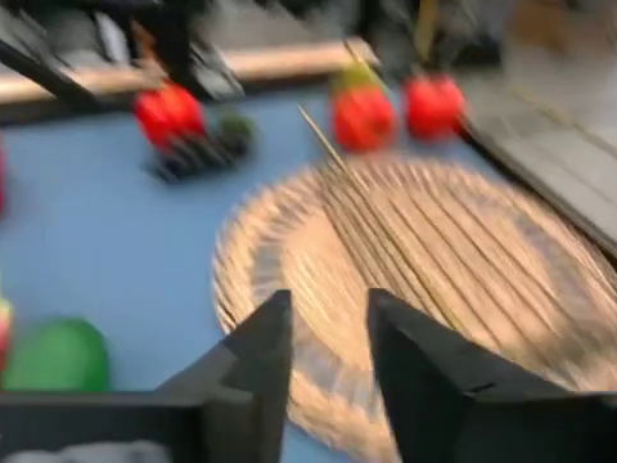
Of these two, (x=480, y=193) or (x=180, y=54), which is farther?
(x=180, y=54)

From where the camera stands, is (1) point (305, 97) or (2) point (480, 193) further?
(1) point (305, 97)

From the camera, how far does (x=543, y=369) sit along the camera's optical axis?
0.328m

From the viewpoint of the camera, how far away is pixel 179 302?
356mm

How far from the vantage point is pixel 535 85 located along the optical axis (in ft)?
8.788

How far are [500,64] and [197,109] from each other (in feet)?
9.756

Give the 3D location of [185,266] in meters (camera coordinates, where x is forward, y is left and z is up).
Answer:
(0.387, 0.116, -0.033)

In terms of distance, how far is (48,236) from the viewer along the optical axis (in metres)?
0.403

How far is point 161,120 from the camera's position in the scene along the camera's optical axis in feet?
1.584

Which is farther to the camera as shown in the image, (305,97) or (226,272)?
(305,97)

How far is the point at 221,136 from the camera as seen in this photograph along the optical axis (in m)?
0.493

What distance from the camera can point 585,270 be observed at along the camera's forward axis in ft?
1.331

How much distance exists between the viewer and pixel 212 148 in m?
0.482

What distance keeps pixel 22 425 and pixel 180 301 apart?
0.338 m

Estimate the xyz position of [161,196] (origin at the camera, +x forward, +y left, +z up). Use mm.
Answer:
(459, 166, 40)

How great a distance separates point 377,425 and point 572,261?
265 mm

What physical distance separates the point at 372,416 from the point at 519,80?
2.969 meters
